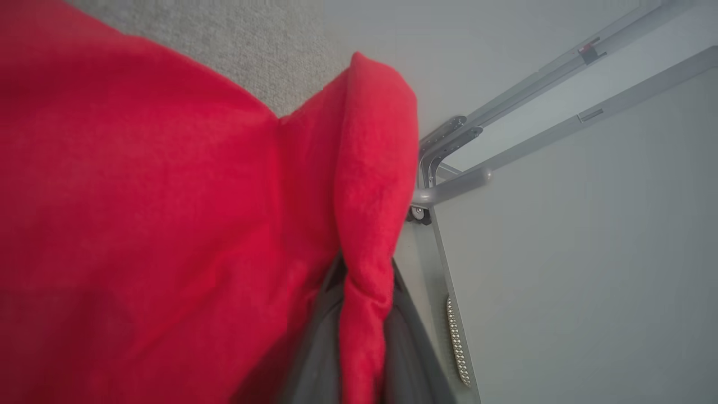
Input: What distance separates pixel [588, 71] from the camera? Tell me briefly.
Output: The range from the camera to pixel [588, 71] is 19.1 inches.
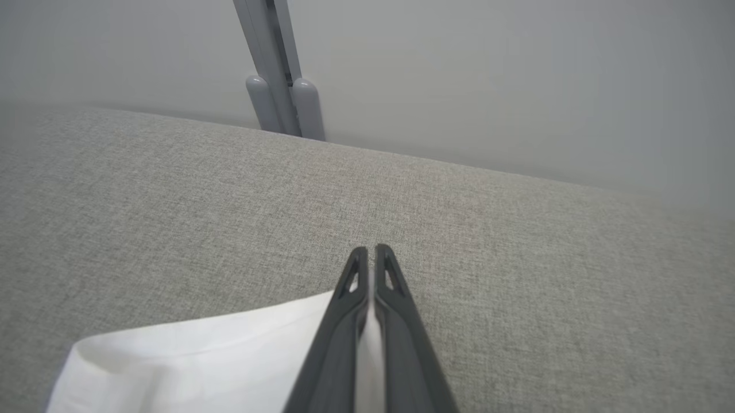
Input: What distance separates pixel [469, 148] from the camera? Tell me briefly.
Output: The range from the camera to pixel [469, 148] is 17.1 inches.
